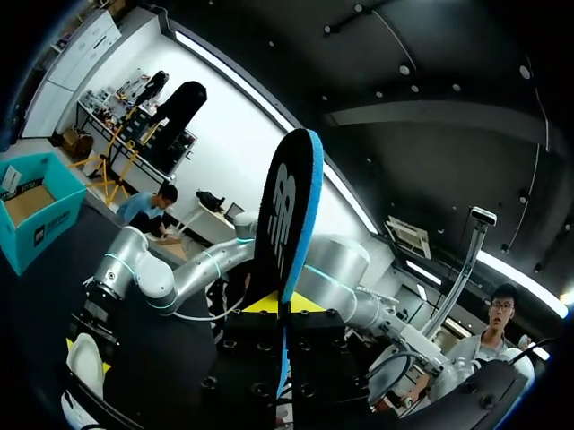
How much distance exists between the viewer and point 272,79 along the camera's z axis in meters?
2.409

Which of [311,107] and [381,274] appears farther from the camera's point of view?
[381,274]

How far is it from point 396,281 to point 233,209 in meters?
5.737

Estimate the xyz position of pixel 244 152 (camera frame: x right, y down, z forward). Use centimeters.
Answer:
(-67.8, -110.6, 295.8)

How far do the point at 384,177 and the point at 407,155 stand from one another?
3.576ft

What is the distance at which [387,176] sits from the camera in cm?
338.4

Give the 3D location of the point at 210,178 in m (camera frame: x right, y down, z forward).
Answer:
(-1.204, -0.654, 2.830)

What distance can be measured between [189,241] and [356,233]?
12.830 feet

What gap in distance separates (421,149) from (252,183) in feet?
9.086

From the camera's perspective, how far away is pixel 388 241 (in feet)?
14.588

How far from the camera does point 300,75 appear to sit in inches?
98.39

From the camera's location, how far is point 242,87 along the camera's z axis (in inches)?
95.53

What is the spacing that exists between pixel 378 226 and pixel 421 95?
11.822ft

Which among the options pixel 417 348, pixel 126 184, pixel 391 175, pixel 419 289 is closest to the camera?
pixel 417 348

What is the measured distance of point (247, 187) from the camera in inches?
123.72

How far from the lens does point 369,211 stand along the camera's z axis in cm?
404.0

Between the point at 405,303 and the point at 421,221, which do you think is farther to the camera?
the point at 405,303

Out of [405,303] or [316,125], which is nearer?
[316,125]

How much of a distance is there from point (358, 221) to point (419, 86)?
375.9 cm

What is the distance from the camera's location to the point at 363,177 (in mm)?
3651

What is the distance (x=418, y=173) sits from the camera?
2516 millimetres

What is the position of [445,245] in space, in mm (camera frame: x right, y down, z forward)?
(3383, 542, 2923)

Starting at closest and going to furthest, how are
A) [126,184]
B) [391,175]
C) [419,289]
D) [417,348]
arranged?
[417,348] < [126,184] < [391,175] < [419,289]
